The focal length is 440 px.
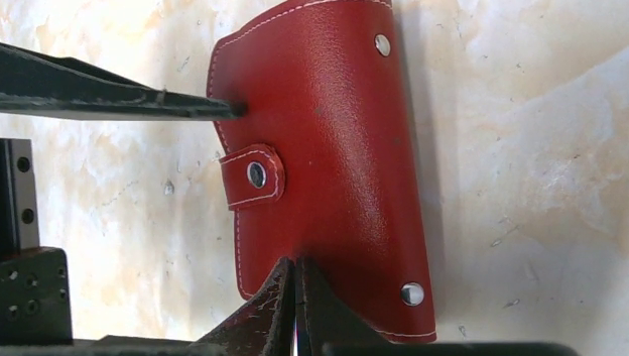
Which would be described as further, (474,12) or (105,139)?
(105,139)

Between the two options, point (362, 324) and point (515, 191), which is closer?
point (362, 324)

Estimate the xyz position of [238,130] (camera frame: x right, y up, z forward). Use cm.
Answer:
(-2.8, 1.7, 16.0)

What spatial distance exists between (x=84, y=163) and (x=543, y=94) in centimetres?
28.5

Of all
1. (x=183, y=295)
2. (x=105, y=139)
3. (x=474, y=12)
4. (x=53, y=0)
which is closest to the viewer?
(x=474, y=12)

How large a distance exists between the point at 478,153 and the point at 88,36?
269 mm

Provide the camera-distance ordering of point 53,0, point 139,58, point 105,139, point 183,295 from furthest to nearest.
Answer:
point 53,0
point 105,139
point 139,58
point 183,295

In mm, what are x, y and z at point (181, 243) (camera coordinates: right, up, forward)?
(-69, -34, 225)

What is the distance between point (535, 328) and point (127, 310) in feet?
0.766

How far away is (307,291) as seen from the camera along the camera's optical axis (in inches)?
4.18

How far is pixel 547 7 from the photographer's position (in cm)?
11.7

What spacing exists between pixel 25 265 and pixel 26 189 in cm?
3.0

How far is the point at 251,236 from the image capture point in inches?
6.38

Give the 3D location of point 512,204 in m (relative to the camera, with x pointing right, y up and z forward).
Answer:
(0.056, -0.007, 0.122)

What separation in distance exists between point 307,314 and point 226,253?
11.7cm

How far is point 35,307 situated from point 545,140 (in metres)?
0.184

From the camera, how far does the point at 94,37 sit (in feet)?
0.934

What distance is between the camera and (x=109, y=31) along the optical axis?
272 millimetres

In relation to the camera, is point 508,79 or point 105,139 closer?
point 508,79

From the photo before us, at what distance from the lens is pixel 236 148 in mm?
163

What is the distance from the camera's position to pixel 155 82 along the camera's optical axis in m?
0.239

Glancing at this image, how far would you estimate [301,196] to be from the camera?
0.465ft

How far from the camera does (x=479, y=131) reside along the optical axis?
5.06 inches
